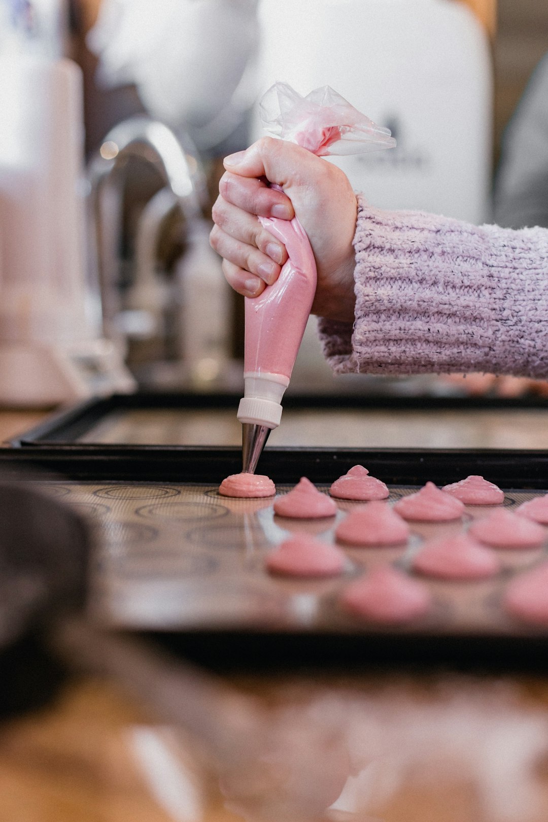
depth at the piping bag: 857mm
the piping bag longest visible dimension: 300mm
